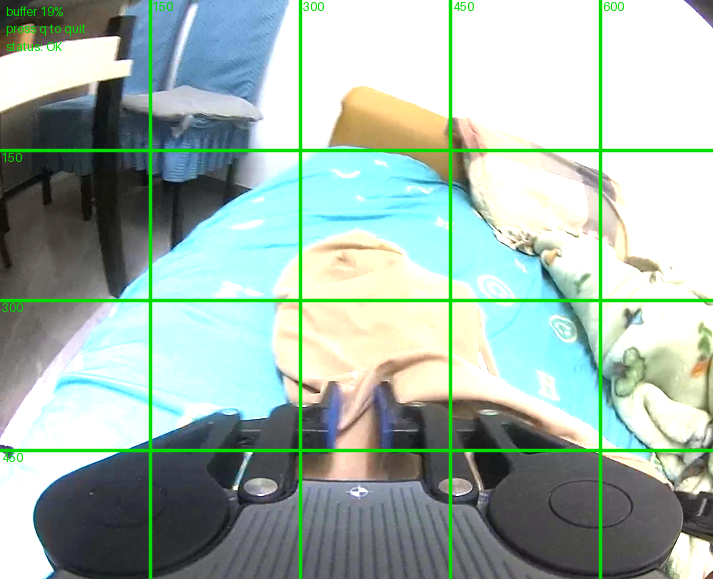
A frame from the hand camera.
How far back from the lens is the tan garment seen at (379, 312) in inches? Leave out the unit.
10.1
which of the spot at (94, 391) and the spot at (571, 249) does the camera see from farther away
spot at (571, 249)
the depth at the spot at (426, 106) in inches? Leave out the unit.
35.6
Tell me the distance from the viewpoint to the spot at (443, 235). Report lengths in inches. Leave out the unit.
22.6
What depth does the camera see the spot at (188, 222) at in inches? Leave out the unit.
40.0
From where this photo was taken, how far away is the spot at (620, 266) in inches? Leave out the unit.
19.0
